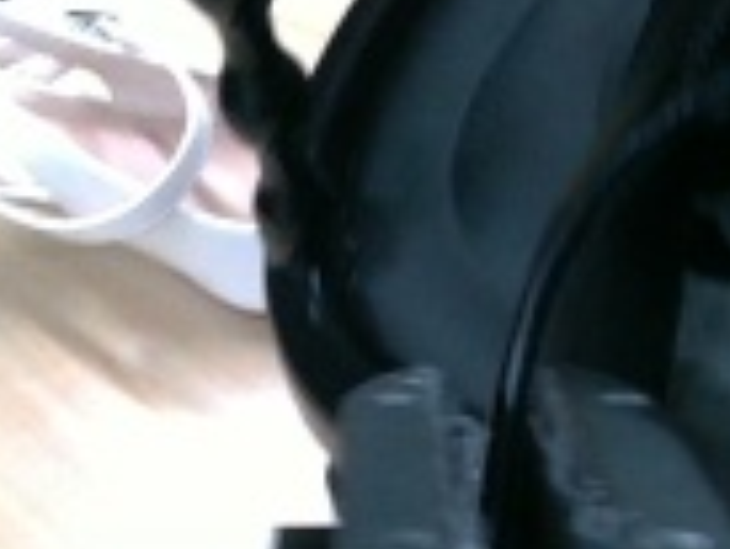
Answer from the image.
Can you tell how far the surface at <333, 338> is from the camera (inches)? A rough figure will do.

Around 8 inches

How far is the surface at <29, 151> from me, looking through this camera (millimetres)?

Around 321 millimetres

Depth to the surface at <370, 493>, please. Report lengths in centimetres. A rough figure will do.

Around 9 centimetres

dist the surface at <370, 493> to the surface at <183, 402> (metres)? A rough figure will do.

Around 0.26 metres

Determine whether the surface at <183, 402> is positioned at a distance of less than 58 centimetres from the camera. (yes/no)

Yes

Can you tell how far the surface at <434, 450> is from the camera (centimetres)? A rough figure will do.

Around 9 centimetres

